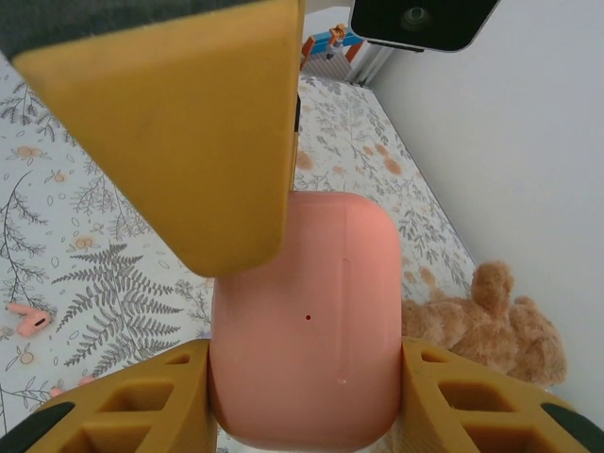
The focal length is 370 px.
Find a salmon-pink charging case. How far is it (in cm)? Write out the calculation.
Location: (307, 349)
Edge pixels: (212, 321), (400, 321)
Span in the image = 400 - 212 = 188 px
Actual span ≈ 4.2 cm
Distance from the camera = focal length × actual span / span in the image = 370 × 4.2 / 188 = 8.3 cm
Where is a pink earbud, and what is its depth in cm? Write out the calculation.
Location: (36, 320)
Edge pixels: (24, 336), (30, 306)
Span in the image = √((30 - 24)² + (336 - 306)²) = 31 px
Actual span ≈ 2.2 cm
Distance from the camera = focal length × actual span / span in the image = 370 × 2.2 / 31 = 26.3 cm
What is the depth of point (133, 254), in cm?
36.5
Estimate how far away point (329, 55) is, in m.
0.806
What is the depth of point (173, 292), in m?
0.363
